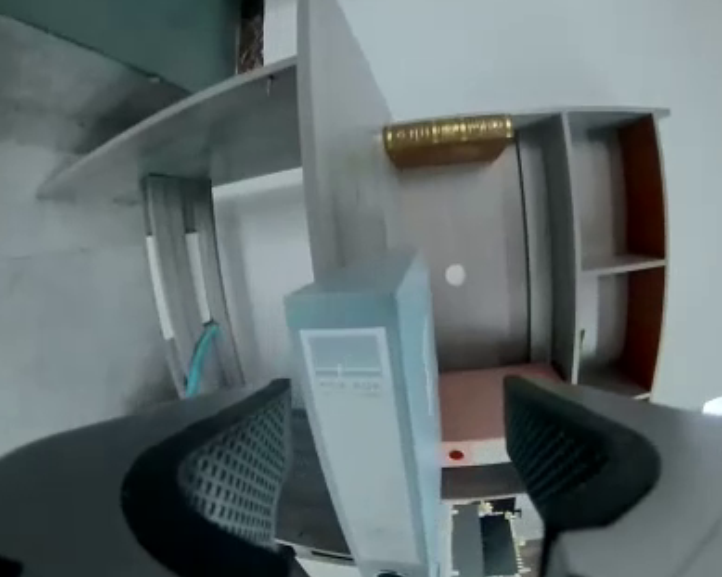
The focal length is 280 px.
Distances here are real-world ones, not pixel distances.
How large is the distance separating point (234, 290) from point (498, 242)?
2.333 ft

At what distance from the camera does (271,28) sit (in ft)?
2.04

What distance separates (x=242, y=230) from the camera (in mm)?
736

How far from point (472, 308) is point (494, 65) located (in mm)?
590

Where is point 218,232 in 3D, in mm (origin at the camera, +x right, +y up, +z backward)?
(-412, 149, -760)

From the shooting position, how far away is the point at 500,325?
24.25 inches

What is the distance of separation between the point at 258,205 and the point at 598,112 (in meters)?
0.80

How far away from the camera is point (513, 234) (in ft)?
1.82

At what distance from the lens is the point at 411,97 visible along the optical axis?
549 mm

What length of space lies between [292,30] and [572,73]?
78.4 centimetres

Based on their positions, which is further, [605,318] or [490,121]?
[605,318]

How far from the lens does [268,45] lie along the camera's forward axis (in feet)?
2.10

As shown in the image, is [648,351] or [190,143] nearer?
[190,143]

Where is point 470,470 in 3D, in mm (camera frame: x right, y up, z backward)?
(286, -520, -694)

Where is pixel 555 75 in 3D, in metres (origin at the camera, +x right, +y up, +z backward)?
(0.450, 0.493, -0.438)

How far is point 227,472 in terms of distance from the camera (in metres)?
0.06

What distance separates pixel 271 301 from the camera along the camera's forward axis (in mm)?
760

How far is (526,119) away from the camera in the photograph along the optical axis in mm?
399

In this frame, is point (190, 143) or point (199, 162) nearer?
point (190, 143)

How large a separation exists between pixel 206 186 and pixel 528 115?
2.262 ft

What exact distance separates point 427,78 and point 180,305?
74.4 centimetres
